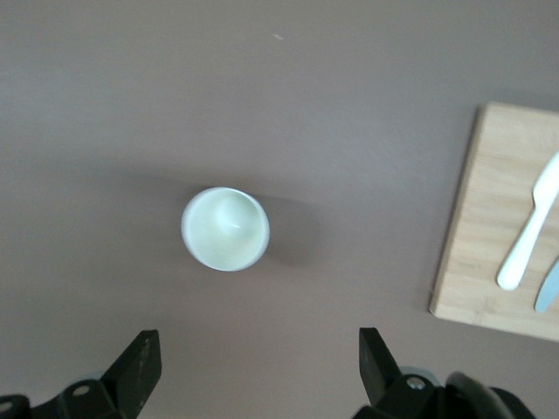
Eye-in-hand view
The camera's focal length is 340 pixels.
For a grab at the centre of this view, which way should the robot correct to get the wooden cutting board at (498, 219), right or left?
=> right
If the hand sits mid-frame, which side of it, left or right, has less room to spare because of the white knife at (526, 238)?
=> right
